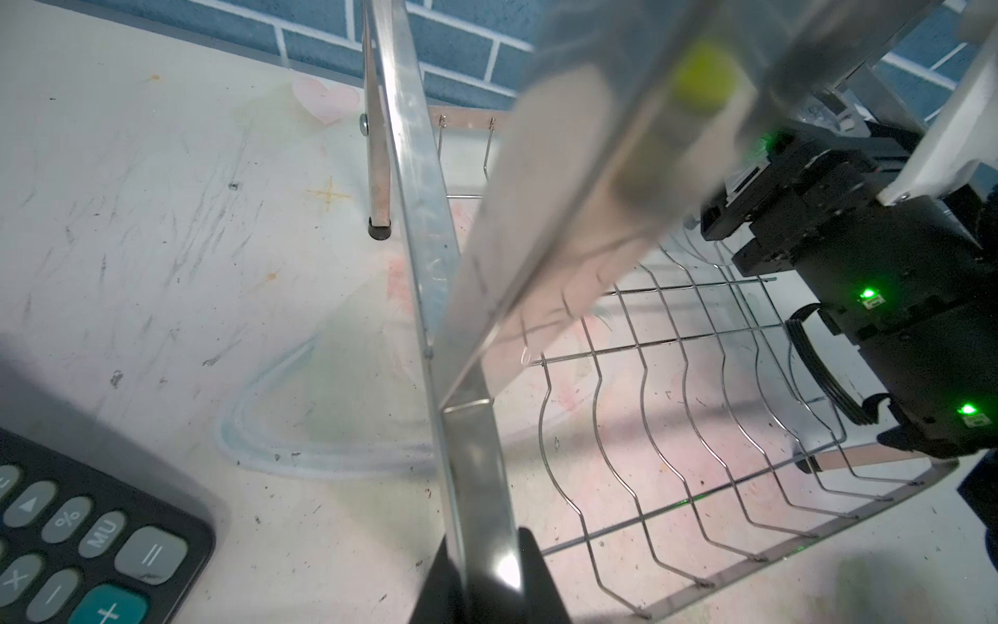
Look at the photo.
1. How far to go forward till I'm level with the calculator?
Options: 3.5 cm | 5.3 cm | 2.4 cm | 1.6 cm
3.5 cm
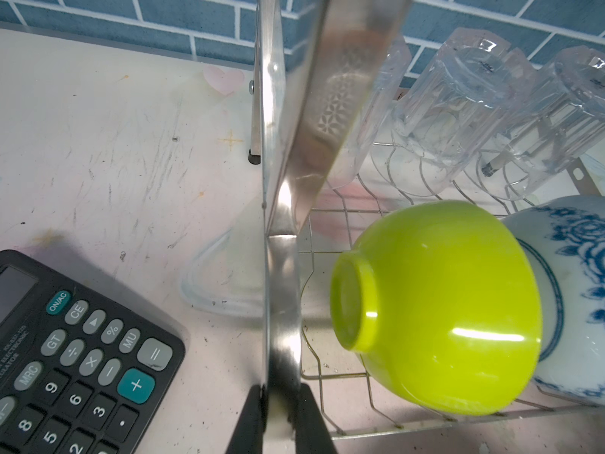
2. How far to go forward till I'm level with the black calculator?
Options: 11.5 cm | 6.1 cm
6.1 cm
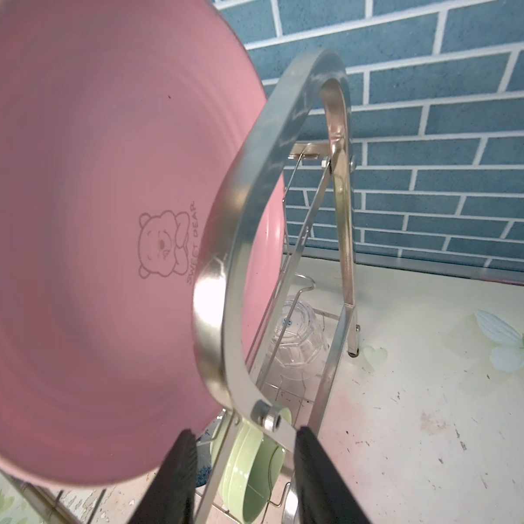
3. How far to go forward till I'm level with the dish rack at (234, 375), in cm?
1.4 cm
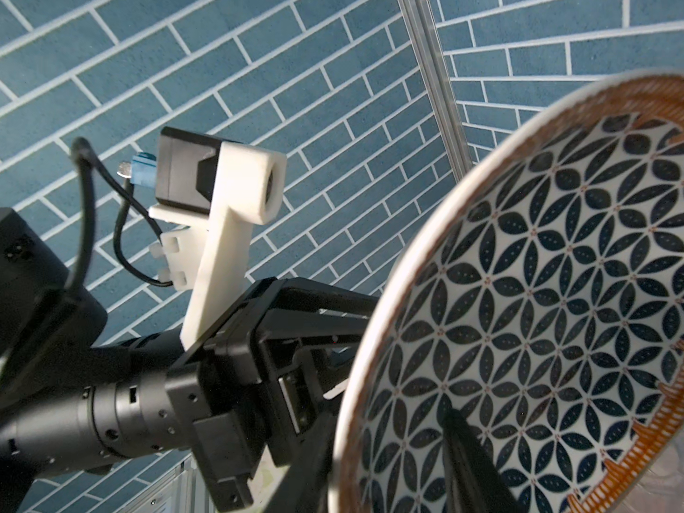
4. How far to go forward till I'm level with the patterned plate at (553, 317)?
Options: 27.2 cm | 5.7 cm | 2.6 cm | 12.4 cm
5.7 cm
